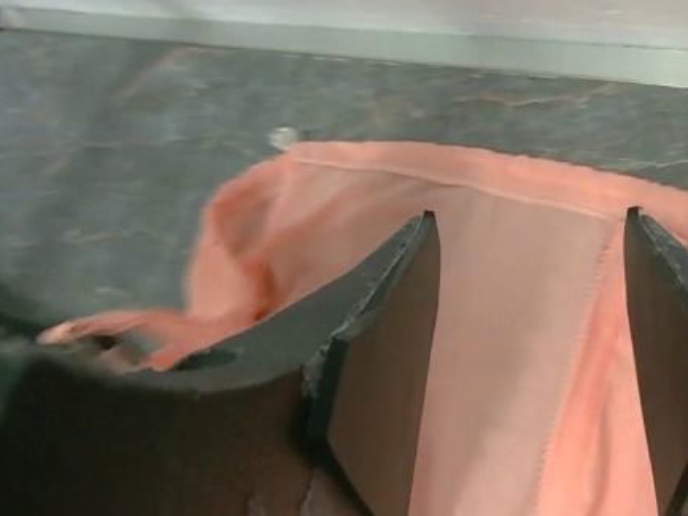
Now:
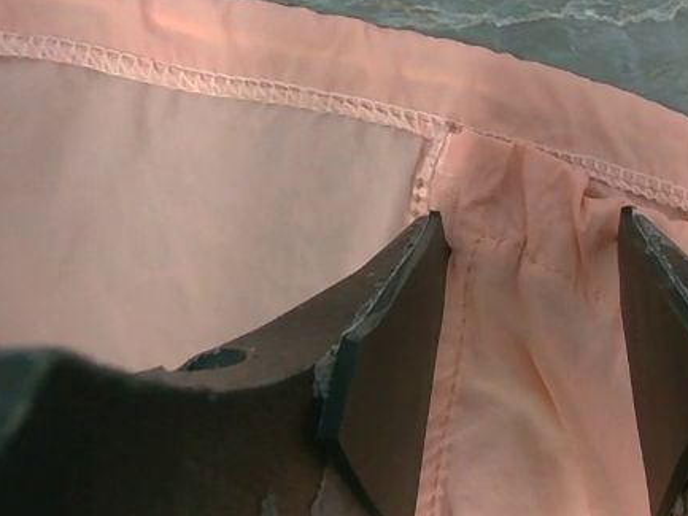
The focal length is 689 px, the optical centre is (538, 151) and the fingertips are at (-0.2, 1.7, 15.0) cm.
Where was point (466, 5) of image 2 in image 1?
[644, 157]
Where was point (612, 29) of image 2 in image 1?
out of view
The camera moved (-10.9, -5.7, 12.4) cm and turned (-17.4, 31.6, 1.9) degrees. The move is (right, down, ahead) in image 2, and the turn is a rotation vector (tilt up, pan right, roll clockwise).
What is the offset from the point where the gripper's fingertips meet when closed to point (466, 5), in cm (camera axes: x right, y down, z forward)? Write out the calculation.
Same point in image 1: (644, 157)
Lens distortion: small
Without the rotation = (644, 157) rotated by (17.4, -31.6, -1.9) degrees = (236, -69)
Parallax in x = 236 - 466 = -230 px
Pixels from centre = 236 - 538 = -302 px
Depth = (focal length · move right - pixels from centre · move ahead) / parallax = (689 · (-10.9) - (-302) · 12.4) / (-230) = (-7510.1 - (-3744.8)) / (-230) = -3765.3 / (-230) = 16.4 cm
Right of the camera = (x - centre x) · depth / focal length = (466 - 538) · 16.4 / 689 = -1.7 cm
Down from the camera = (y - centre y) · depth / focal length = (5 - 151) · 16.4 / 689 = -3.5 cm
From the fingertips = (right, down, depth) - fingertips = (-1.7, -3.5, 16.4) - (-0.2, 1.7, 15.0) = (-1.5, -5.2, 1.4) cm
Between the fingers? no
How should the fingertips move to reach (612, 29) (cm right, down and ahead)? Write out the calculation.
Same point in image 1: out of view, so can't triangulate
Depth ≈ 16.6 cm
Right of the camera = (x - centre x) · depth / focal length = (612 - 538) · 16.6 / 689 = 1.8 cm
Down from the camera = (y - centre y) · depth / focal length = (29 - 151) · 16.6 / 689 = -2.9 cm
From the fingertips = (right, down, depth) - fingertips = (1.8, -2.9, 16.6) - (-0.2, 1.7, 15.0) = (2.0, -4.6, 1.6) cm
Between the fingers? no
